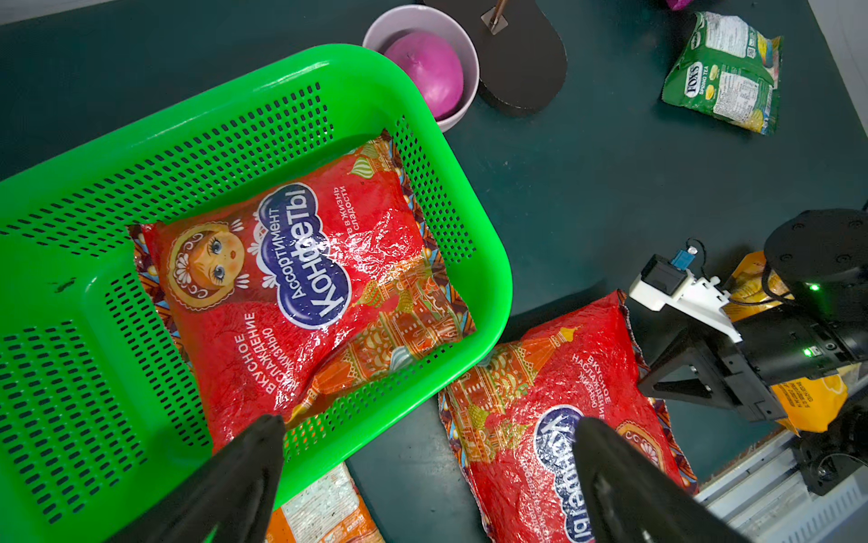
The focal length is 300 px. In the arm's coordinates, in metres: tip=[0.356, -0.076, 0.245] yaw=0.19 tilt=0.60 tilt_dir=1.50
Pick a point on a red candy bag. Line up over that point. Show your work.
Red candy bag: at (303, 274)
Where the gripper would land: (397, 351)
Error right in the image ≈ -0.078 m
Error up in the image ≈ 0.060 m
Image right, in the arm's axes = (cos(yaw), sin(yaw)) = (cos(0.19), sin(0.19)) = (0.982, 0.189)
Image up, in the arm's axes = (-sin(yaw), cos(yaw)) = (-0.189, 0.982)
Move = error right × image right + error up × image up = -0.078 × (0.982, 0.189) + 0.060 × (-0.189, 0.982) = (-0.088, 0.044) m
Goal = tip + move = (0.356, -0.076) + (-0.088, 0.044) = (0.268, -0.032) m
Distance to move = √((-0.088)² + 0.044²) = 0.098 m
Lined up before the move (within 0.02 m)? 0.098 ≥ 0.02, so no
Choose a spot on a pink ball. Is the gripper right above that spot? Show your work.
Pink ball: at (423, 53)
Where the gripper would land: (397, 351)
Error right in the image ≈ 0.022 m
Error up in the image ≈ 0.247 m
Image right, in the arm's axes = (cos(yaw), sin(yaw)) = (cos(0.19), sin(0.19)) = (0.982, 0.189)
Image up, in the arm's axes = (-sin(yaw), cos(yaw)) = (-0.189, 0.982)
Move = error right × image right + error up × image up = 0.022 × (0.982, 0.189) + 0.247 × (-0.189, 0.982) = (-0.025, 0.247) m
Goal = tip + move = (0.356, -0.076) + (-0.025, 0.247) = (0.331, 0.171) m
Distance to move = √((-0.025)² + 0.247²) = 0.248 m
Lined up (within 0.02 m)? 0.248 ≥ 0.02, so no
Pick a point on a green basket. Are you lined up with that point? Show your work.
Green basket: at (104, 432)
Where the gripper would land: (397, 351)
Error right in the image ≈ -0.237 m
Error up in the image ≈ -0.060 m
Image right, in the arm's axes = (cos(yaw), sin(yaw)) = (cos(0.19), sin(0.19)) = (0.982, 0.189)
Image up, in the arm's axes = (-sin(yaw), cos(yaw)) = (-0.189, 0.982)
Move = error right × image right + error up × image up = -0.237 × (0.982, 0.189) + (-0.060) × (-0.189, 0.982) = (-0.221, -0.104) m
Goal = tip + move = (0.356, -0.076) + (-0.221, -0.104) = (0.135, -0.180) m
Distance to move = √((-0.221)² + (-0.104)²) = 0.244 m
Lined up (within 0.02 m)? 0.244 ≥ 0.02, so no
